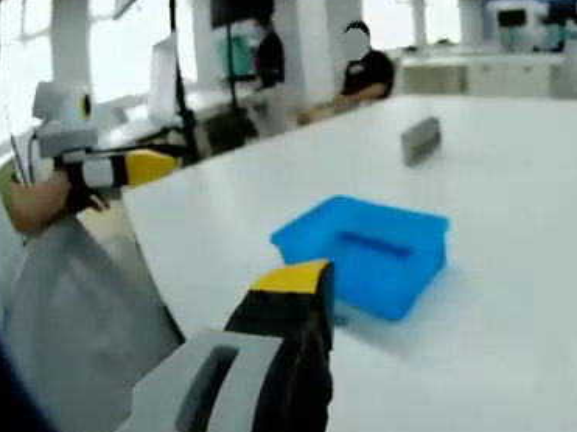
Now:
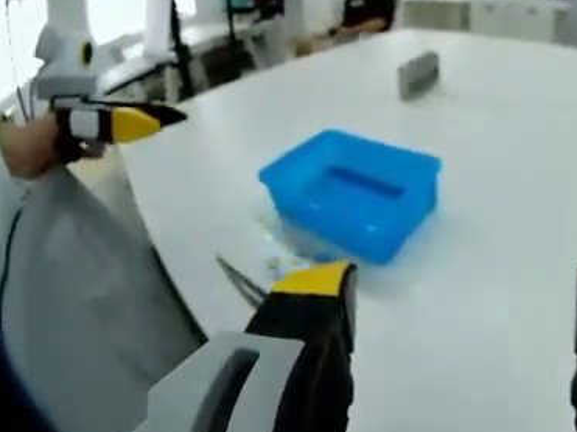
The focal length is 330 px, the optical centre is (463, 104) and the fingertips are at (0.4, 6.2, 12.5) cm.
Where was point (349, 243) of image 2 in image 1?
[362, 303]
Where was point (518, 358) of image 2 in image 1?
[534, 400]
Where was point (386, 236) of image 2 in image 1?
[398, 295]
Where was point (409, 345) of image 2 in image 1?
[426, 395]
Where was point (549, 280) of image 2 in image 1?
[560, 324]
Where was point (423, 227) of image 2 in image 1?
[434, 285]
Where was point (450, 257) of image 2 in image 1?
[461, 311]
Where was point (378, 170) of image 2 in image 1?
[387, 232]
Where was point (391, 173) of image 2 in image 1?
[399, 235]
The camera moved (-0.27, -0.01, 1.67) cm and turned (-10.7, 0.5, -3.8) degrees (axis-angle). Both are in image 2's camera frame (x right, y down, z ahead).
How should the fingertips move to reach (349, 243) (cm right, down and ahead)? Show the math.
In image 1: (362, 303)
Lens distortion: too large to triangulate
Estimated depth ≈ 26.2 cm
Right of the camera ≈ -10.1 cm
Down from the camera ≈ 12.3 cm
Offset = (right, down, depth) - fingertips = (-10.1, 12.3, 26.2) - (0.4, 6.2, 12.5) = (-10.5, 6.1, 13.7) cm
Between the fingers? no
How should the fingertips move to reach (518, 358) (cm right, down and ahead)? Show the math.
In image 1: (534, 400)
Lens distortion: too large to triangulate
Estimated depth ≈ 18.1 cm
Right of the camera ≈ 3.9 cm
Down from the camera ≈ 18.0 cm
Offset = (right, down, depth) - fingertips = (3.9, 18.0, 18.1) - (0.4, 6.2, 12.5) = (3.5, 11.8, 5.6) cm
Between the fingers? no
